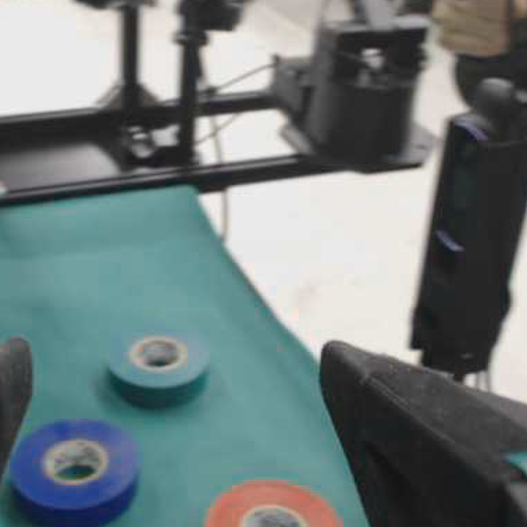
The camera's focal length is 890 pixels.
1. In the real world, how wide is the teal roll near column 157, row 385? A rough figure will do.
approximately 7 centimetres
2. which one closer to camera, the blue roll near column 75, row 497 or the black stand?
the black stand
